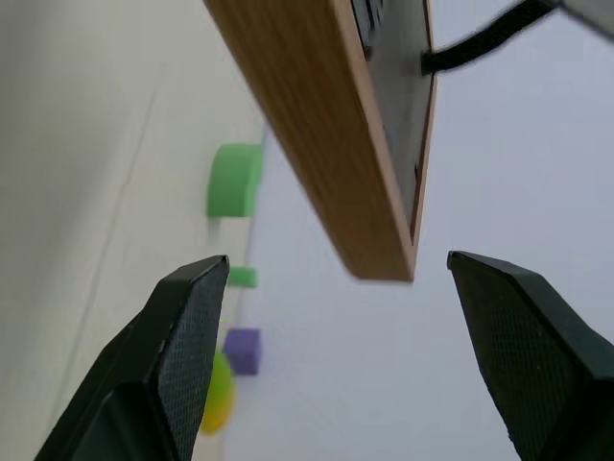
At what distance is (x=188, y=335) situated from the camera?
7.2 centimetres

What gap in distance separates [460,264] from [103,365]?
85mm

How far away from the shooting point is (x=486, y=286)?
8.6cm

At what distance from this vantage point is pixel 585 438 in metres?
0.062

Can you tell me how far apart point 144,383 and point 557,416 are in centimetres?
6.6

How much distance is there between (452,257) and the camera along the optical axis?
0.105m

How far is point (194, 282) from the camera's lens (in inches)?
3.08

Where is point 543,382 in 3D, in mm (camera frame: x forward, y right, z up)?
(65, 42, -26)

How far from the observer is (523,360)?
7.0cm

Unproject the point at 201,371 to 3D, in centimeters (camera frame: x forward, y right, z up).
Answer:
(7.9, -2.1, -3.0)

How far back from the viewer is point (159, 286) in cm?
7.6

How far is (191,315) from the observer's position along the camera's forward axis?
0.074m

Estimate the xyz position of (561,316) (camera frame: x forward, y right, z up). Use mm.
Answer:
(66, 46, -15)

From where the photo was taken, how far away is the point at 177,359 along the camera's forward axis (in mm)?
67
